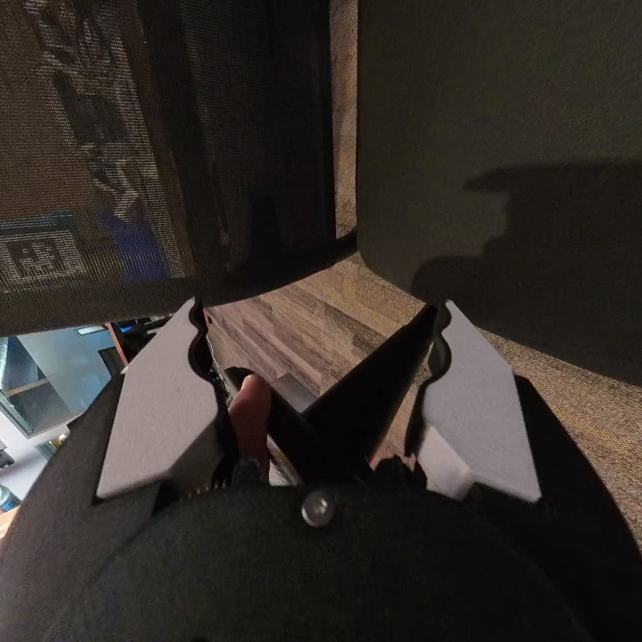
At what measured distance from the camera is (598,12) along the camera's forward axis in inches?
6.65

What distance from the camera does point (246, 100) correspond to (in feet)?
0.77

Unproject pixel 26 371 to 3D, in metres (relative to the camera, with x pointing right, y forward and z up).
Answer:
(-4.315, 3.943, -0.737)

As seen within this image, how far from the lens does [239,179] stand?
252mm

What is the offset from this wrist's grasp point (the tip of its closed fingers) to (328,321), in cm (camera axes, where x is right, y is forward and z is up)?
(4.0, 123.5, -1.6)

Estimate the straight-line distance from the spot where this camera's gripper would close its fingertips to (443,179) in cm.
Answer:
19.5

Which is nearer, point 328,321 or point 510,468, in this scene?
point 510,468

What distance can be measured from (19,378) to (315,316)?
16.472 ft

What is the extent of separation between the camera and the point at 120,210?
0.22 meters

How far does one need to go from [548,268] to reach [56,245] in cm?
39.3

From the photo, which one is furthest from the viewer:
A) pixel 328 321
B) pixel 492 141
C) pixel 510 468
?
pixel 328 321

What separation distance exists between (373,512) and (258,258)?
0.913 ft

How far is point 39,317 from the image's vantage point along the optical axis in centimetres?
23.4

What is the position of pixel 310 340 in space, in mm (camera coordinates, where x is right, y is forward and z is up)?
(-64, 1589, -117)

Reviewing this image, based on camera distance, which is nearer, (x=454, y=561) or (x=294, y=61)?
(x=454, y=561)

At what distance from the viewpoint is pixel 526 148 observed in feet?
0.68

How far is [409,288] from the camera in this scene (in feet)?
0.99

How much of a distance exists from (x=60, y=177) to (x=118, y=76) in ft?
0.28

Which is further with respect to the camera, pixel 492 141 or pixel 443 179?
pixel 443 179

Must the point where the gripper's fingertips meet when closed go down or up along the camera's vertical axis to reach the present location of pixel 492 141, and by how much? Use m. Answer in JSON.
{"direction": "up", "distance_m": 0.133}

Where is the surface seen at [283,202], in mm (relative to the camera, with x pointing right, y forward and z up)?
(-40, 292, 128)

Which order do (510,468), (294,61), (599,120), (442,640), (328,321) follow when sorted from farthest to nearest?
1. (328,321)
2. (294,61)
3. (599,120)
4. (510,468)
5. (442,640)

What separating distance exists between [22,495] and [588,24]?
616.7cm

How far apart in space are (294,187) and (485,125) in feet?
0.59

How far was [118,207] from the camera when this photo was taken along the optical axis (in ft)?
0.72

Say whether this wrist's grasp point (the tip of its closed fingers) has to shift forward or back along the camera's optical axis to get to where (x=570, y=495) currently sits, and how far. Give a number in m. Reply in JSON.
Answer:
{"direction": "back", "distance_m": 0.097}

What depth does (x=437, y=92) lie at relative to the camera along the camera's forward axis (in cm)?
24.4
